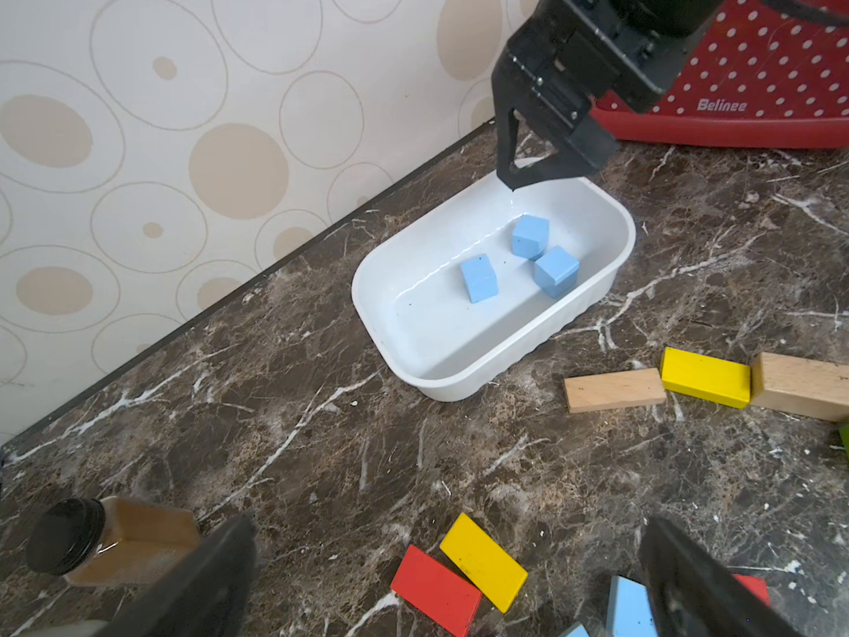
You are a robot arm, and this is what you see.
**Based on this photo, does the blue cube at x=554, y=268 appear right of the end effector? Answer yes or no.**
Yes

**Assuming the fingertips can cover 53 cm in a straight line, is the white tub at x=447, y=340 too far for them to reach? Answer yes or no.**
No

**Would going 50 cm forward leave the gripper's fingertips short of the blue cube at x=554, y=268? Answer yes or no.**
No

